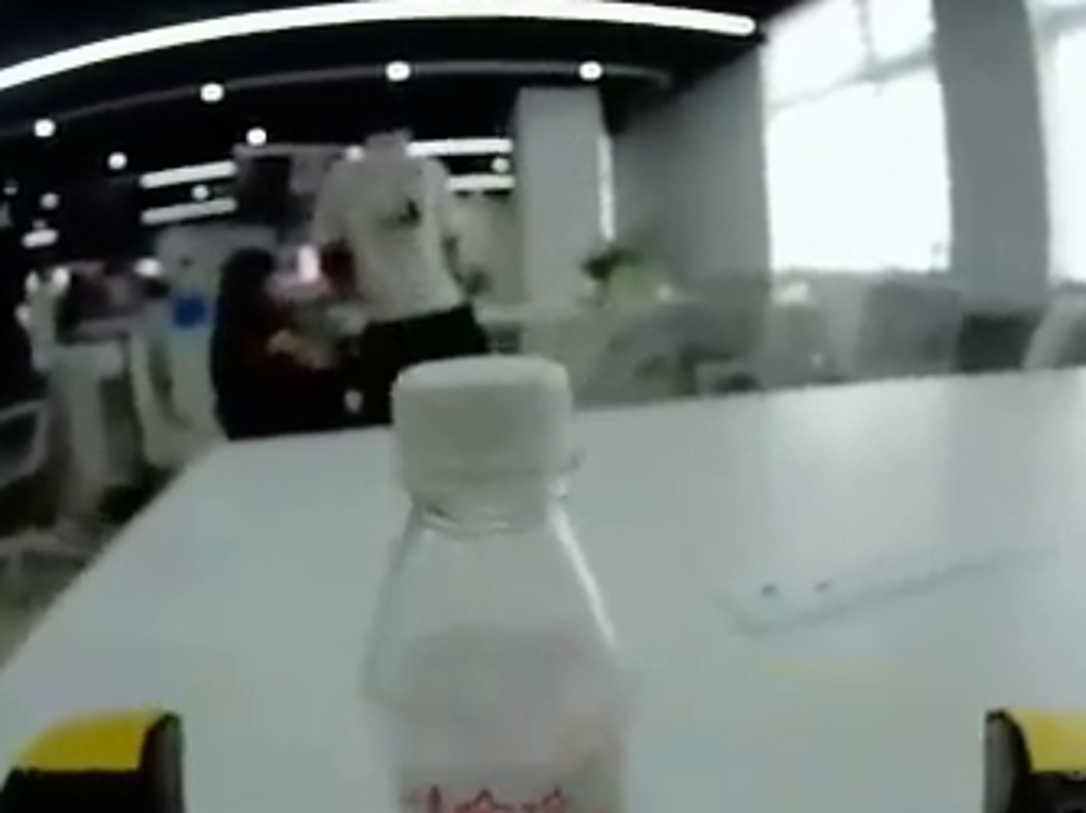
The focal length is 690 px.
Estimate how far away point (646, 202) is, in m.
5.697
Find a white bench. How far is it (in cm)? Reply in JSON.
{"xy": [1071, 513], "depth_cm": 45.9}
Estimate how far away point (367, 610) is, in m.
0.392
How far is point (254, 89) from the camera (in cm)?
421.7
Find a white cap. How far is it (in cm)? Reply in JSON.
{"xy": [484, 425], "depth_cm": 11.1}
